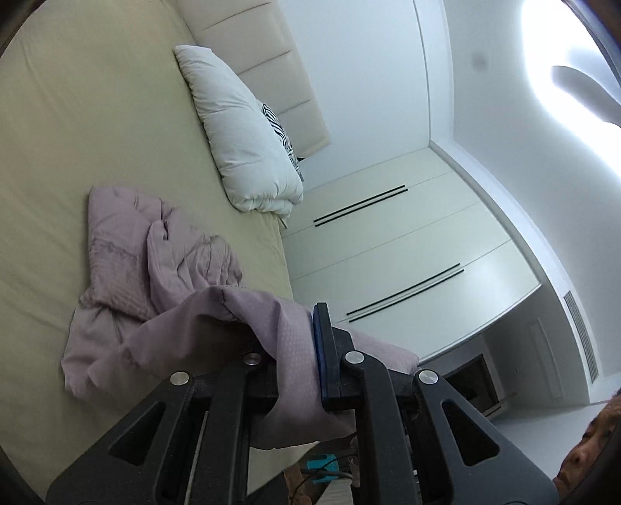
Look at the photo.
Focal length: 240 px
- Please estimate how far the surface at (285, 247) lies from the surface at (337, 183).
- 3.1 feet
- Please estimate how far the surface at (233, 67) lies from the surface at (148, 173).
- 4.5 feet
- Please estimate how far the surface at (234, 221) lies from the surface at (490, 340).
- 15.7 feet
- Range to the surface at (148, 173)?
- 1.5 feet
